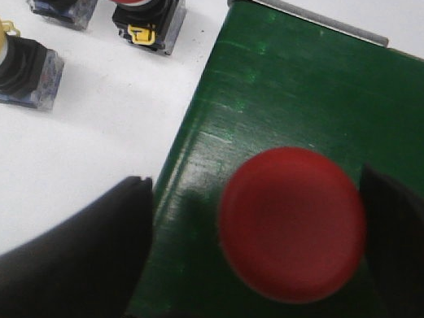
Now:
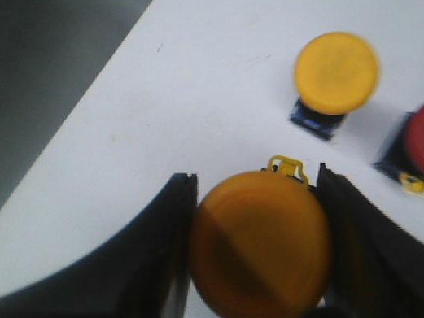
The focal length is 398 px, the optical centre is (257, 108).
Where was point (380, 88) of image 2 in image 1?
out of view
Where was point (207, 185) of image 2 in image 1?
out of view
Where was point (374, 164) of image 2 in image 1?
[126, 40]
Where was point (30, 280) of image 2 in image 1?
out of view
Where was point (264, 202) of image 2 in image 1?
out of view
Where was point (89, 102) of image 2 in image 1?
out of view
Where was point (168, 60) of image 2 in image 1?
out of view
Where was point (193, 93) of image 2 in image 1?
out of view
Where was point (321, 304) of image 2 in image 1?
out of view
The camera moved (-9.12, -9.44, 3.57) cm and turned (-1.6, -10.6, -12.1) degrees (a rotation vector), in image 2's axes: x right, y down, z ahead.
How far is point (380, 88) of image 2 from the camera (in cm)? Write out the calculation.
Match in image 1: out of view, so can't triangulate
Depth ≈ 24.4 cm
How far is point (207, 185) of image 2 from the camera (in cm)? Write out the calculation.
Match in image 1: out of view, so can't triangulate
Depth ≈ 24.3 cm
